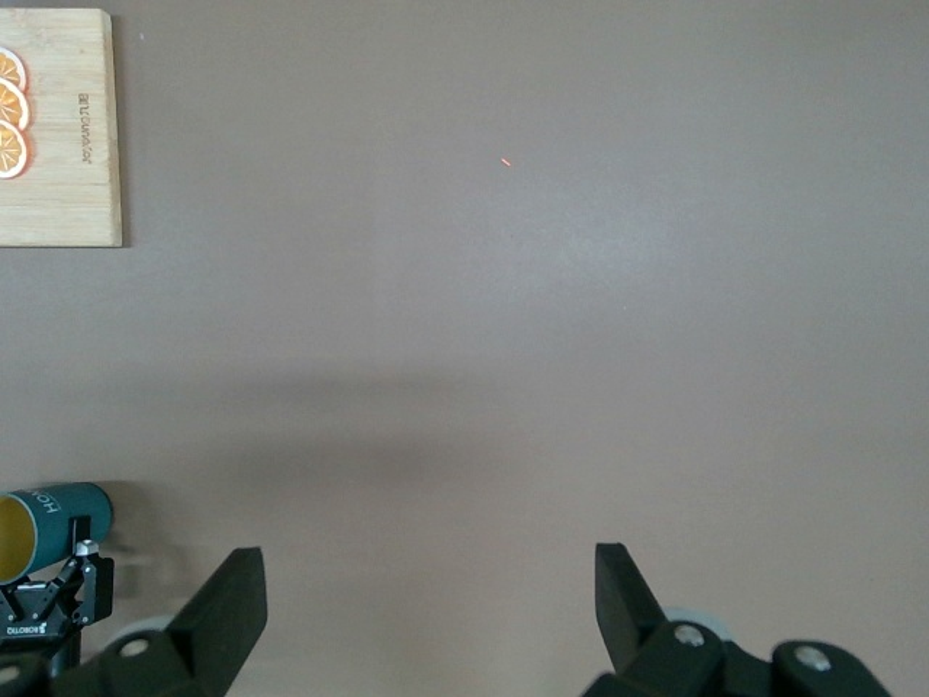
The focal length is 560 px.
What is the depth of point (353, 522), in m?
0.625
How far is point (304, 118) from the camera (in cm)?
58.2
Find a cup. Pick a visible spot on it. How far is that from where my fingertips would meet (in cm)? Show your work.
Where the fingertips would meet: at (431, 555), depth ≈ 16.4 cm
Cup: at (51, 526), depth ≈ 53.9 cm
Ahead = object depth - fingertip depth = 53.9 - 16.4 = 37.5 cm
Right of the fingertips ≈ -39.3 cm
Down from the fingertips ≈ 11.0 cm
Distance = sqrt(ahead^2 + right^2 + down^2) = sqrt(37.5^2 + (-39.3)^2 + 11.0^2) = 55.4 cm
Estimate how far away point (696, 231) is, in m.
0.576
